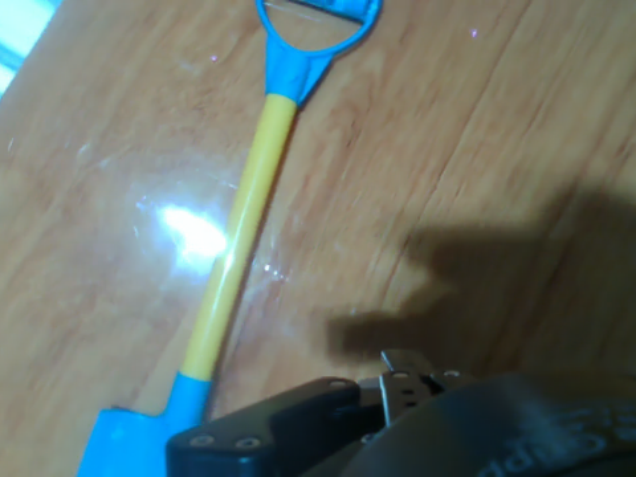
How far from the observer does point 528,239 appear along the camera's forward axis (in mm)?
385

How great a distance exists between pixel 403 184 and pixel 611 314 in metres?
0.157

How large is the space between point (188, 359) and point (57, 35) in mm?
217

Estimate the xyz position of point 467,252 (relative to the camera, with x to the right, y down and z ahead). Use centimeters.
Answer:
(9.5, 0.9, 38.3)

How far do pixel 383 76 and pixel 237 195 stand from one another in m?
0.121

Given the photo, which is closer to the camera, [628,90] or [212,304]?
[212,304]

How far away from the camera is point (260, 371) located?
1.235 ft

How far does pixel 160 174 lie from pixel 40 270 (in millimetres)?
95

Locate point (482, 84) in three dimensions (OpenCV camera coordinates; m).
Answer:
(0.105, -0.099, 0.386)

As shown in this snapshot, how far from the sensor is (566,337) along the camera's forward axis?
1.265ft

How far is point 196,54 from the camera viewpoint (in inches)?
14.84

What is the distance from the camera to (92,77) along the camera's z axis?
1.225 feet

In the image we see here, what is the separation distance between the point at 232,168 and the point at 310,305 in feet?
0.326

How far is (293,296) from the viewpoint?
1.240ft

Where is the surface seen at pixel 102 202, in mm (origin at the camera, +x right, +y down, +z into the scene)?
(-134, -23, 373)

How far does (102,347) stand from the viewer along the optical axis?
0.372 metres

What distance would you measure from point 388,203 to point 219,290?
12.0cm

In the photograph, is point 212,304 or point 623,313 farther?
point 623,313

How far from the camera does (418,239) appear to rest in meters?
0.382

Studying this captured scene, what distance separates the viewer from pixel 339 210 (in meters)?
0.380

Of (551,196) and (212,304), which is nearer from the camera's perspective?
(212,304)
